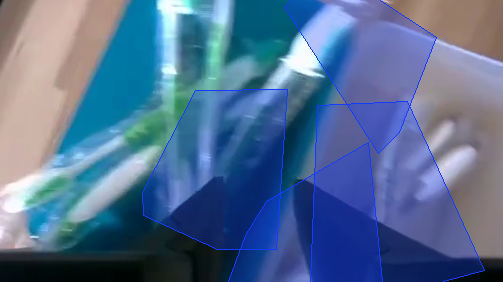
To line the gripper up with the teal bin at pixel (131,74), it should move 67 mm left and 36 mm up.
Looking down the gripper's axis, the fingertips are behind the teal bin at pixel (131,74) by 75 mm.
